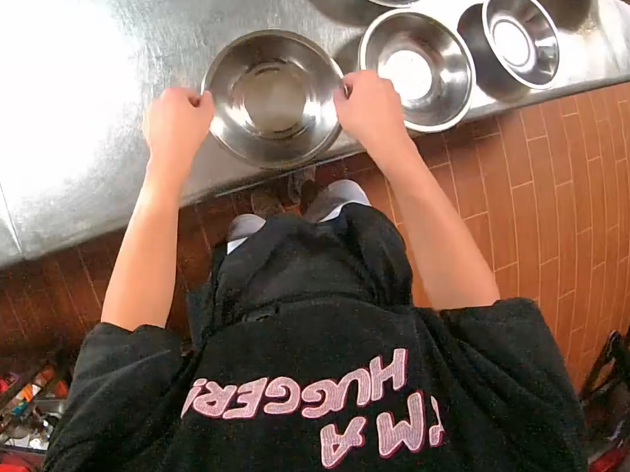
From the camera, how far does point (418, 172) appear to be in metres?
0.36

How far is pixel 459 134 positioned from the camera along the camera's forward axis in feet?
4.62

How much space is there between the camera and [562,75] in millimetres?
678

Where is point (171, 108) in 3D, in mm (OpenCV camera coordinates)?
(-164, -152, 378)

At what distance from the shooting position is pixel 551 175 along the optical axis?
1.48 meters

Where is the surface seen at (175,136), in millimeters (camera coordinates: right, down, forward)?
(-155, -114, 374)

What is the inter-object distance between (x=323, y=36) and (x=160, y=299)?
466 millimetres

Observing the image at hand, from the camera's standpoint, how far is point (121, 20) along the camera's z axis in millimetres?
471

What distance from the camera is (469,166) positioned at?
143.9 cm

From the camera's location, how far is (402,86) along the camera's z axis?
544mm

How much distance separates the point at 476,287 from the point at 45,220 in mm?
706

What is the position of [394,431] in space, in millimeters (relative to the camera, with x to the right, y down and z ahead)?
(64, 137, 225)

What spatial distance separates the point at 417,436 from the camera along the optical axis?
0.700 feet

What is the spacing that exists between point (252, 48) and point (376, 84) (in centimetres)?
18.1

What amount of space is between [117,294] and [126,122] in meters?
0.32

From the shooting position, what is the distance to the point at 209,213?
138.7 centimetres

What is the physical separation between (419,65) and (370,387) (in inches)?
20.22
